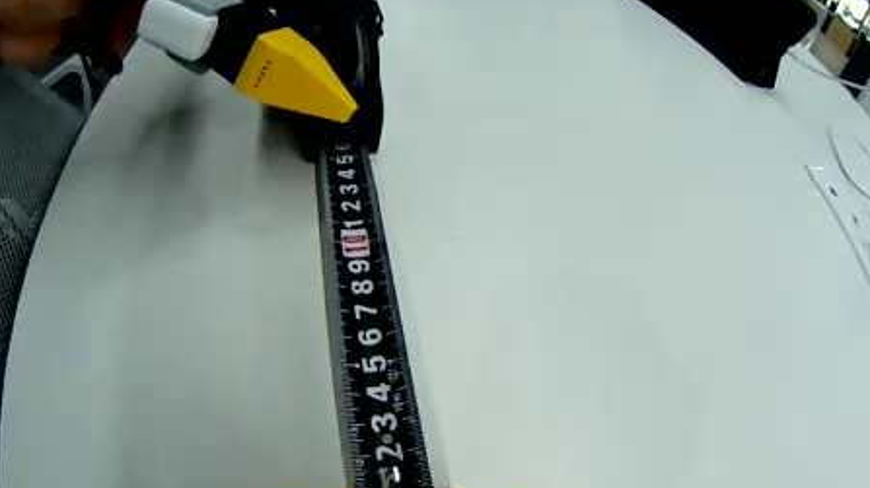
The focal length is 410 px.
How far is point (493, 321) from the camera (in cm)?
15.0
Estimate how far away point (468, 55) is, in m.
0.236
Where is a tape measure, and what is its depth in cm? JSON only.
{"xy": [378, 407], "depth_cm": 12.3}
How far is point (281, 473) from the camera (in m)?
0.129
